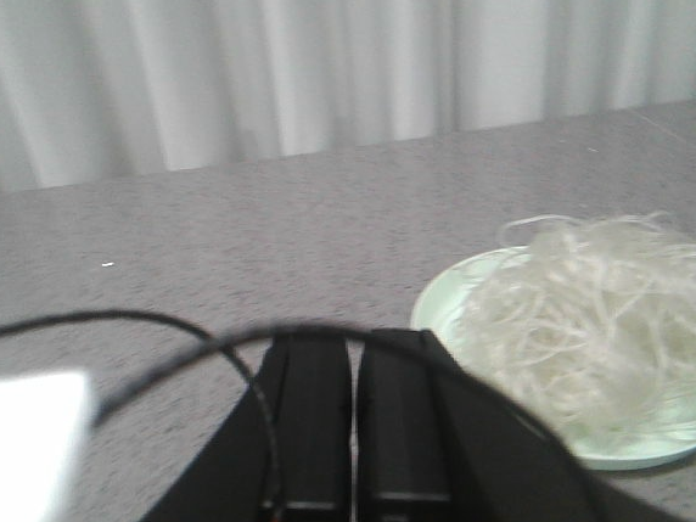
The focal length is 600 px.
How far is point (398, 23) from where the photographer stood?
0.607 meters

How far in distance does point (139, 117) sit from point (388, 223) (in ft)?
1.018

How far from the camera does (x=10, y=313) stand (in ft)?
1.471

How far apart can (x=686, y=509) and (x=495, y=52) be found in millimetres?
506

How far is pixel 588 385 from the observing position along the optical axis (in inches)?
11.12

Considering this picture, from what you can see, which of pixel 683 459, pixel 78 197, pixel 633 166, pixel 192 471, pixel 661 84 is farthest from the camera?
pixel 661 84

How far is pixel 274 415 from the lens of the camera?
0.085m

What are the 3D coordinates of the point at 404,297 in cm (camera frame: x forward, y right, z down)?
(42.4, 4.0, 2.6)

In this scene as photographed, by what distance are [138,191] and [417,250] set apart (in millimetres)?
307

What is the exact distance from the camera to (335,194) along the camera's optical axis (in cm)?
56.9

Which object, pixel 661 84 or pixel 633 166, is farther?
pixel 661 84

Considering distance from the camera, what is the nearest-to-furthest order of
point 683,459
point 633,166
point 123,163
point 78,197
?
point 683,459, point 633,166, point 78,197, point 123,163

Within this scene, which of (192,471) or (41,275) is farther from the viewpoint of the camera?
(41,275)

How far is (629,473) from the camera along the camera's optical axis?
0.292 metres

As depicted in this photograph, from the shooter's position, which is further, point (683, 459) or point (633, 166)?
point (633, 166)

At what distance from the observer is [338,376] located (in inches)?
3.81

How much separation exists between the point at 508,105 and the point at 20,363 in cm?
54.4

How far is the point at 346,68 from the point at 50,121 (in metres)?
0.311

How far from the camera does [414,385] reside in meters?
0.099

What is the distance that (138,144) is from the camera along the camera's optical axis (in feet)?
2.156

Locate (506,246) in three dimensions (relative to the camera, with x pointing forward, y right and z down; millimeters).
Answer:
(468, 125, -12)

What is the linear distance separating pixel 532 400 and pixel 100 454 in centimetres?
22.9

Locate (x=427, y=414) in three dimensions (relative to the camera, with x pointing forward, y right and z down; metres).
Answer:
(0.092, 0.012, 0.023)
